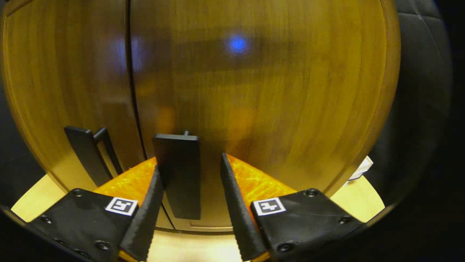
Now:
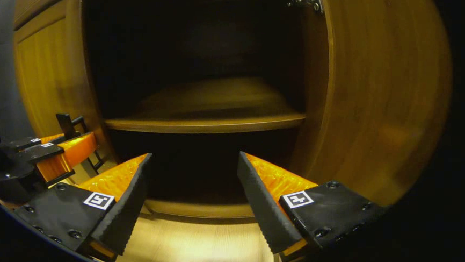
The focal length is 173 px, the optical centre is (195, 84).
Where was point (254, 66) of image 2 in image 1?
hidden
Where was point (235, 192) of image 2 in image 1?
hidden
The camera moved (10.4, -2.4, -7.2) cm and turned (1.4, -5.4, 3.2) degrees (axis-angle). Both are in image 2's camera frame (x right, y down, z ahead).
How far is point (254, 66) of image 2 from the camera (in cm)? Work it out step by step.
Same point in image 1: hidden, so can't triangulate
Depth by eye ≈ 49.4 cm
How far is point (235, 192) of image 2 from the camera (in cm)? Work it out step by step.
Same point in image 1: hidden, so can't triangulate
Depth by eye ≈ 33.4 cm
